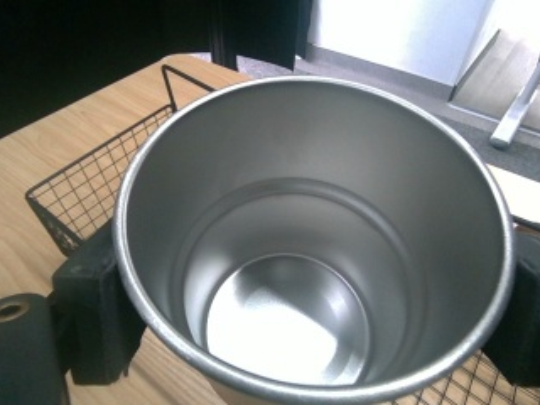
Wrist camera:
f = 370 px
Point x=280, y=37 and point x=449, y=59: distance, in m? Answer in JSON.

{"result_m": 0.77}

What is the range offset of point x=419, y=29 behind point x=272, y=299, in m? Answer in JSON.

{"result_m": 1.53}

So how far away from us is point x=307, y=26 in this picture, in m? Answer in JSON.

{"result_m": 1.97}

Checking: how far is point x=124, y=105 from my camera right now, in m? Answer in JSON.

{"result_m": 0.49}

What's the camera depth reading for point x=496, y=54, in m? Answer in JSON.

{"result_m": 2.06}

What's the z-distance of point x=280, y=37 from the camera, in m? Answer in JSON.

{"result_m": 1.51}

